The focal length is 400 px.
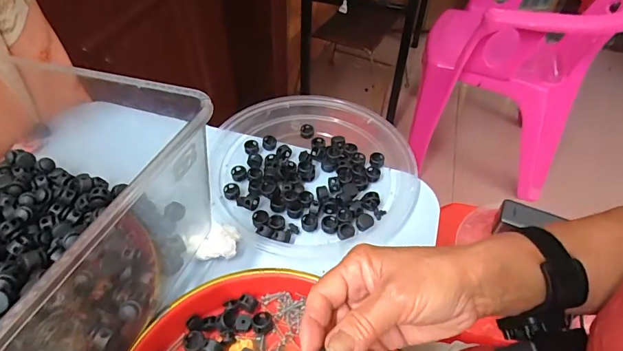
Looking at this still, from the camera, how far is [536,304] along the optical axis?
0.280 m

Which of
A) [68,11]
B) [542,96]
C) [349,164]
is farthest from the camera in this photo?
[542,96]

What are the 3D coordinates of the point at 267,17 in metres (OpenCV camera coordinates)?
(-0.160, -0.571, 1.455)

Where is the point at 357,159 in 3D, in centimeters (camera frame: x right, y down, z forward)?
(5.4, -1.9, 46.7)

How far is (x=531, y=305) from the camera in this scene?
279 mm

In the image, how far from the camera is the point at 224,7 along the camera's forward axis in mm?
1414

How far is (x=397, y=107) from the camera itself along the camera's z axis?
185.0 centimetres

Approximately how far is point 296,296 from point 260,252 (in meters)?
0.057

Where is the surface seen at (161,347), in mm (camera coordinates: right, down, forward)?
(-119, 136, 320)

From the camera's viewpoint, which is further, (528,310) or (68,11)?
(68,11)

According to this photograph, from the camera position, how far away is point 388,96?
1.885 m

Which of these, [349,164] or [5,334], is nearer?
[5,334]

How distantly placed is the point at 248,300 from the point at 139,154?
0.873 feet

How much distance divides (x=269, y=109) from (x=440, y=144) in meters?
1.217

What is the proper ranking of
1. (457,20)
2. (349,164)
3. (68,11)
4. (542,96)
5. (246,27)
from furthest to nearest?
(246,27)
(457,20)
(542,96)
(68,11)
(349,164)

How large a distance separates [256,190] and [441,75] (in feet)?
3.245

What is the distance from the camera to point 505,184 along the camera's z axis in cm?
154.2

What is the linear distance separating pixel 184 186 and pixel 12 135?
22.0 centimetres

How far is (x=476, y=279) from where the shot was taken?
0.846 ft

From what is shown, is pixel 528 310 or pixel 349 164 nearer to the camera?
pixel 528 310

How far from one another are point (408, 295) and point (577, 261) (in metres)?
0.129

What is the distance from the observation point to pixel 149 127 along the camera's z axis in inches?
19.54

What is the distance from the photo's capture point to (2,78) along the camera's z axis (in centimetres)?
42.0
